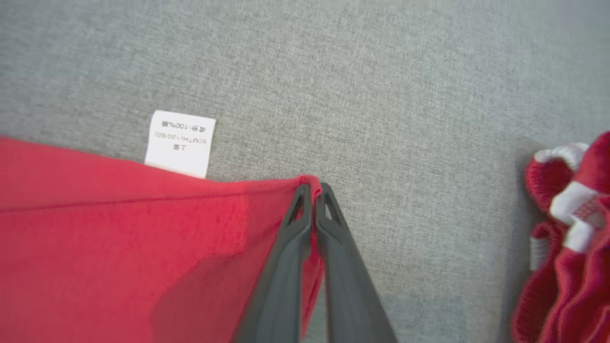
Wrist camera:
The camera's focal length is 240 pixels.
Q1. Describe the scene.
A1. A red piece of fabric with a white tag lies on a grey textured surface, with a dark gripper at its corner. On the right is a bunched-up red and white fabric item, partly out of view.

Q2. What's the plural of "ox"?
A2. It's "oxen".

Q3. Pixel (203, 147) is how far from the camera? Reply in plain English.
A3. The depth of pixel (203, 147) is 4.1 inches.

Q4. farther from camera: pixel (513, 305) or the white care label seen at (180, 143)? Reply in plain English.
A4. Of pixel (513, 305) and the white care label seen at (180, 143), the camera is farther from pixel (513, 305).

Q5. Depth of pixel (228, 72) from the viewer? Reply in plain English.
A5. Pixel (228, 72) appears at a camera distance of 4.3 inches.

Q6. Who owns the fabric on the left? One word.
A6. Unknown

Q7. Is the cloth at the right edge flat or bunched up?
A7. It is bunched up.

